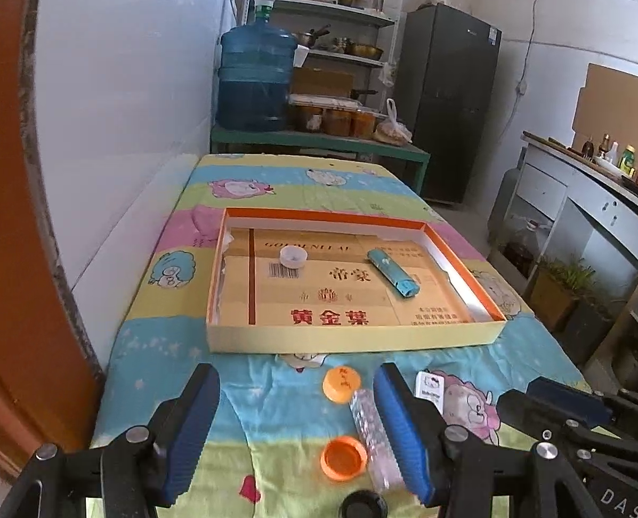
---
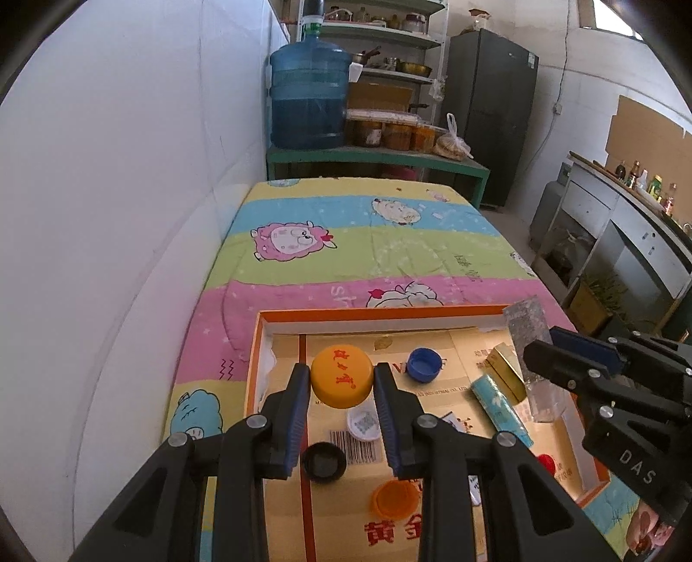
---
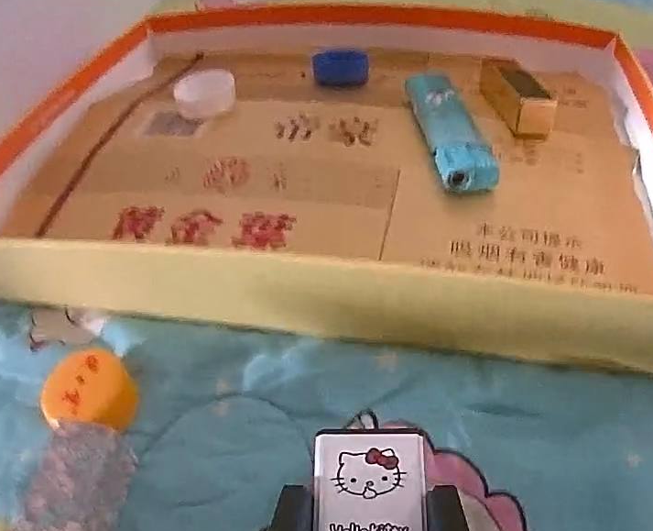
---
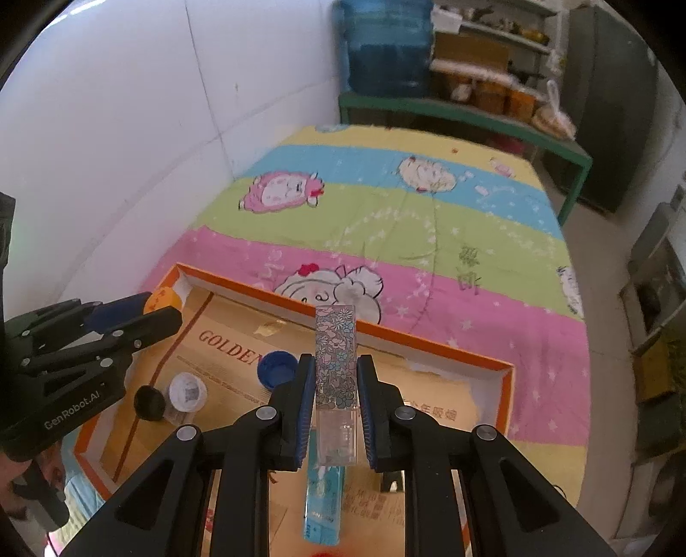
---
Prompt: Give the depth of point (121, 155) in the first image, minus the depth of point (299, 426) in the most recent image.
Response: 18.3 cm.

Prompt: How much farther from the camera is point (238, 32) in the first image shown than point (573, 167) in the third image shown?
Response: 64.1 cm.

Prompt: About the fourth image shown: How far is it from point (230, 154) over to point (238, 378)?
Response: 34.8 cm.

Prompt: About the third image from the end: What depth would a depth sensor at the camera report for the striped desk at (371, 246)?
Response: 36.6 cm.

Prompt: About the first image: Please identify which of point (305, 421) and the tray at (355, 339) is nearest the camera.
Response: Point (305, 421).

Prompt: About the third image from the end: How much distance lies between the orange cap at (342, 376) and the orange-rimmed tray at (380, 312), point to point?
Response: 12.8 cm.

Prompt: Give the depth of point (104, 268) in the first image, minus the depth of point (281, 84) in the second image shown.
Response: -37.2 cm.

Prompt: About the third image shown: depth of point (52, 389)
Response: 15.6 cm.

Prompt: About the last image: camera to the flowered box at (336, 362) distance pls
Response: 12.0 cm.

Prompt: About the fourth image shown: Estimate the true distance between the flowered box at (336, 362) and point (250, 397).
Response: 9.5 cm.

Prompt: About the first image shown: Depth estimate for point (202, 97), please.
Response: 72.6 cm.

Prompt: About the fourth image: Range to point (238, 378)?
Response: 18.5 cm.

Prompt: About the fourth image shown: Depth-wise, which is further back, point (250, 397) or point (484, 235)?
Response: Point (484, 235).

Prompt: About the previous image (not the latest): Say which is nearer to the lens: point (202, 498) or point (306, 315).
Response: Point (202, 498).

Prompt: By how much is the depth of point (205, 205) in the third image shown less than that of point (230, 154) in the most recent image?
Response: 13.3 cm.

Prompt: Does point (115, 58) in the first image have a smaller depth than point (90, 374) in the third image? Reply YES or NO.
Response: NO.

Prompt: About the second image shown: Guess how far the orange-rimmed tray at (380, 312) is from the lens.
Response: 23.6 cm.

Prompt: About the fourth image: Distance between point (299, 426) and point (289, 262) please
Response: 19.5 cm.

